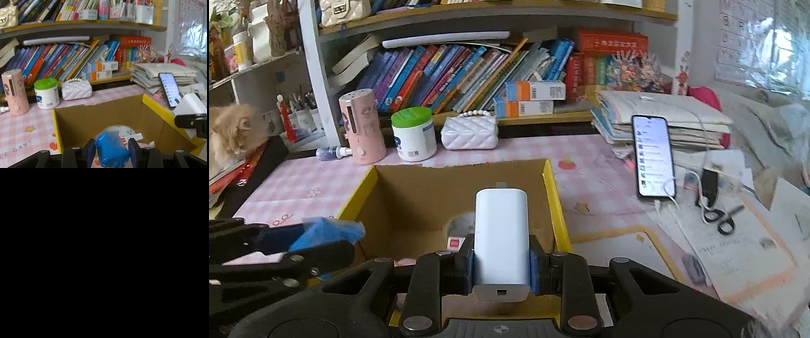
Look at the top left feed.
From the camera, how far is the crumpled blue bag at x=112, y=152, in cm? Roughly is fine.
approximately 12 cm
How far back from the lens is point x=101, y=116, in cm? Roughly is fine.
approximately 35 cm
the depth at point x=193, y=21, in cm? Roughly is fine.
approximately 124 cm
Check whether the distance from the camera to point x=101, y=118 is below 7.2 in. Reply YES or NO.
NO
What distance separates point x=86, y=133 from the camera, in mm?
approximately 351 mm
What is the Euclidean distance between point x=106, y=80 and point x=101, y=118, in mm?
approximately 383 mm
